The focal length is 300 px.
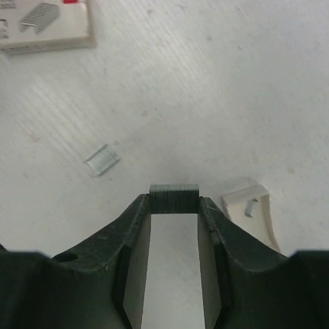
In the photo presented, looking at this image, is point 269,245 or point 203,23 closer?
point 203,23

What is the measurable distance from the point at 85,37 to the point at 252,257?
14.8cm

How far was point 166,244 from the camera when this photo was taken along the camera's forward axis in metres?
0.216

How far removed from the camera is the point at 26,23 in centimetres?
16.4

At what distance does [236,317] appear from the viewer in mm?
60

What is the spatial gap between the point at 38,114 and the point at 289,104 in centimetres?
16.3

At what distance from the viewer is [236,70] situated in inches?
7.52

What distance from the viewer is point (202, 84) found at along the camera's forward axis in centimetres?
19.2

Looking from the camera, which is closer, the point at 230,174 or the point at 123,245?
the point at 123,245

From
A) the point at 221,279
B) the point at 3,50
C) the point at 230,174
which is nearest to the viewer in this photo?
the point at 221,279

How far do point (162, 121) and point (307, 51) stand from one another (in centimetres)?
10.5

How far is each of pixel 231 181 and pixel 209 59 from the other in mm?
82

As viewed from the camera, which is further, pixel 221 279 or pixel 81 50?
pixel 81 50

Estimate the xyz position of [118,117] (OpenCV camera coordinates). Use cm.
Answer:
(-2.9, -3.0, 19.4)

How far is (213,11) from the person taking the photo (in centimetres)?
18.3

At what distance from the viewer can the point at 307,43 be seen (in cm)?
18.9

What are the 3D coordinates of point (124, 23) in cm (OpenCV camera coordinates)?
(-2.4, -8.5, 18.2)

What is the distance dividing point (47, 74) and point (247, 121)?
130 millimetres

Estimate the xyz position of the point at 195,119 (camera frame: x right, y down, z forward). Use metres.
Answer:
(0.021, -0.029, 0.197)

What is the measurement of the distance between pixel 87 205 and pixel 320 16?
0.645 feet

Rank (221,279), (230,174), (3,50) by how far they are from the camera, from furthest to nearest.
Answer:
(230,174), (3,50), (221,279)

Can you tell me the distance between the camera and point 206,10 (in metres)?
0.182

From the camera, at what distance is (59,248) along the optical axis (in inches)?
8.38
